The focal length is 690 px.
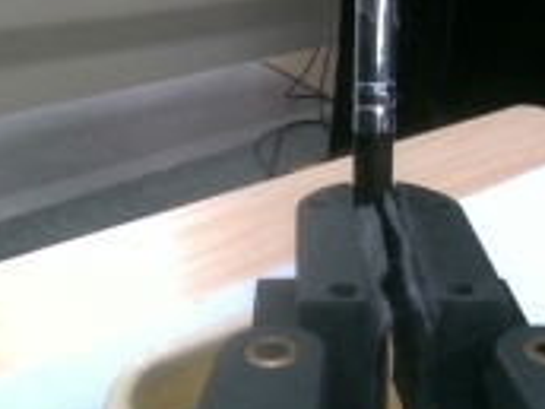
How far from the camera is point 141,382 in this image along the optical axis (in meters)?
0.138

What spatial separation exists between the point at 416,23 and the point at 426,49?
2.53 inches

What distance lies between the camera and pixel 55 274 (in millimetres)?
363

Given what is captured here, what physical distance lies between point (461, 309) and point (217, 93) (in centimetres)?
195.2

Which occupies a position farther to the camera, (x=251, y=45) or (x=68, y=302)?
(x=251, y=45)

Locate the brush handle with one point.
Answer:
(369, 90)

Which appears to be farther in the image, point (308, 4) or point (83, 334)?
point (308, 4)

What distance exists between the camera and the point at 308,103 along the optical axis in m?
2.123

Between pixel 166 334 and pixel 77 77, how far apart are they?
1.236 m

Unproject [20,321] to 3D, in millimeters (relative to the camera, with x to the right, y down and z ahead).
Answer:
(-119, 55, 332)

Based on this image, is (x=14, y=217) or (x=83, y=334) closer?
(x=83, y=334)

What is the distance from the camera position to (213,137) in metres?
1.889

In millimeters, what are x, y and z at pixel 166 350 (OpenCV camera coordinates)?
(-22, 31, 146)

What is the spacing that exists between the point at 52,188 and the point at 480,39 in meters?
0.998

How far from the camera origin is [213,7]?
5.132 feet

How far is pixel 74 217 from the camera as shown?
1.570 m

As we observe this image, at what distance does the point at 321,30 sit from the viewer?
1.814 metres

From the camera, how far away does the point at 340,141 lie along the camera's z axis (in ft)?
4.837
